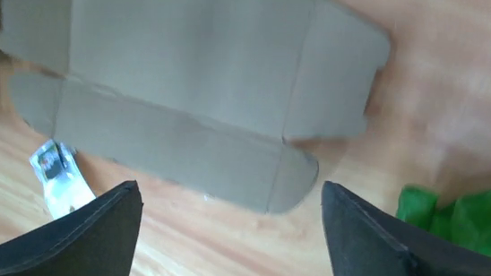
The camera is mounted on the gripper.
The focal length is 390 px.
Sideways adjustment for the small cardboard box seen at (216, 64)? Left: 0.5 centimetres
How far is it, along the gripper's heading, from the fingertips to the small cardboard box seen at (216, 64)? 11.8 centimetres
